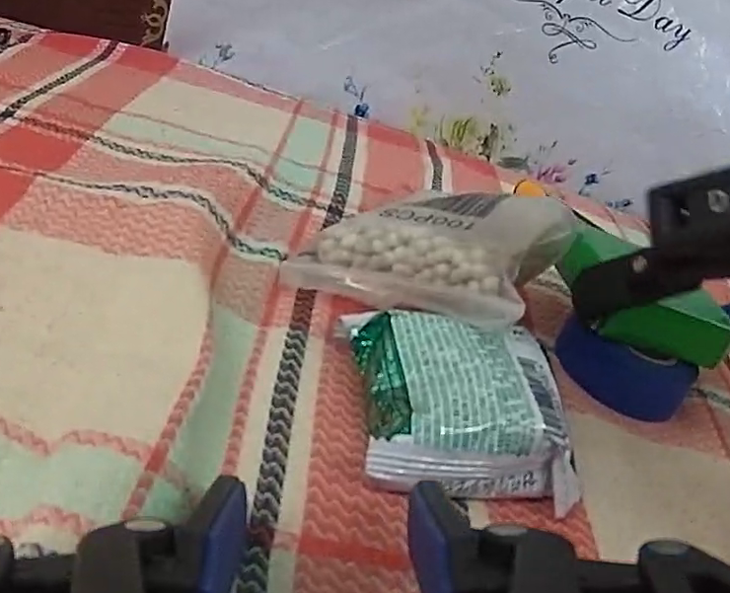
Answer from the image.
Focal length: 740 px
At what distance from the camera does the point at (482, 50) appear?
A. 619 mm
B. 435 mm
B.
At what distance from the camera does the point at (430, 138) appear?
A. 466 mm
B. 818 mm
A.
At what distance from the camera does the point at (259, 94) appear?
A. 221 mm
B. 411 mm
B.
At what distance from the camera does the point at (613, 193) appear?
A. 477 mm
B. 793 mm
A.
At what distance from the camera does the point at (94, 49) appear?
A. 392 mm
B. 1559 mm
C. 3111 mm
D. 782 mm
A.
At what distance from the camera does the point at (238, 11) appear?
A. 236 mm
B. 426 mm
B.
